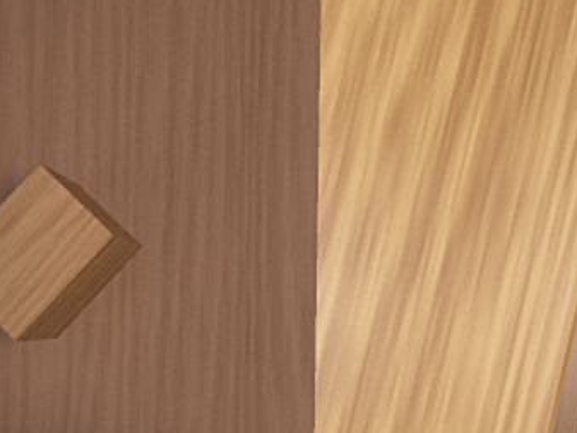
> Which is further into the scene, the block located at (x=41, y=257) or the spot at pixel (x=538, y=67)?
spot at pixel (x=538, y=67)
> Give the 3D distance separating the spot at pixel (x=538, y=67) and the block located at (x=41, y=257). (Unit: millimetres) No need to be exact. Just the number.
188
> From the camera, how far is the spot at pixel (x=53, y=370) (millimetres)? No need to be exact. Just the number.
282
> How far away does the spot at pixel (x=187, y=284) sit from the point where this was shot (millimetres)? No need to be exact. Just the number.
284
> Is the spot at pixel (x=363, y=24) less than 600 millimetres away from where the picture was taken?
yes
